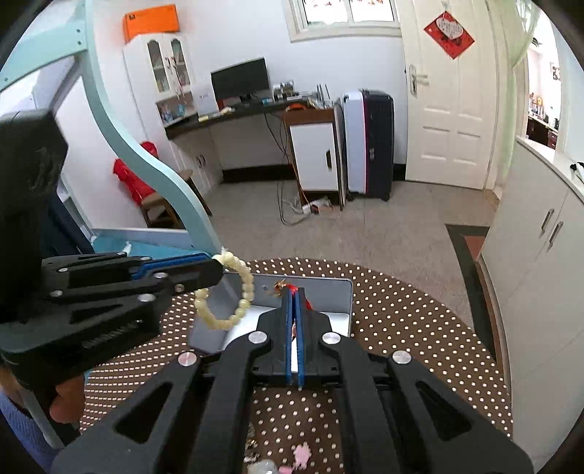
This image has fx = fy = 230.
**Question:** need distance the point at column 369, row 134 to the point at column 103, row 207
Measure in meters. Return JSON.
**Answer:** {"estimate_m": 2.00}

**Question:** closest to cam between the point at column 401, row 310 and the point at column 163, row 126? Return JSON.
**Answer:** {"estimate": "point at column 401, row 310"}

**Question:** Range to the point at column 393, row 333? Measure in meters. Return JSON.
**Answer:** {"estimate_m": 0.22}

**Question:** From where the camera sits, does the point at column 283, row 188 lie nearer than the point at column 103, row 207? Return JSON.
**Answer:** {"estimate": false}

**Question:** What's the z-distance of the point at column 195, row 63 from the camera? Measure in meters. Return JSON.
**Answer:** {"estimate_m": 1.54}

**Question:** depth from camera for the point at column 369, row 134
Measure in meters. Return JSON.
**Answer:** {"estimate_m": 1.31}

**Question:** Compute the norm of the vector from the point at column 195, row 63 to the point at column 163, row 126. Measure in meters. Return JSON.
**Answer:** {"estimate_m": 0.77}

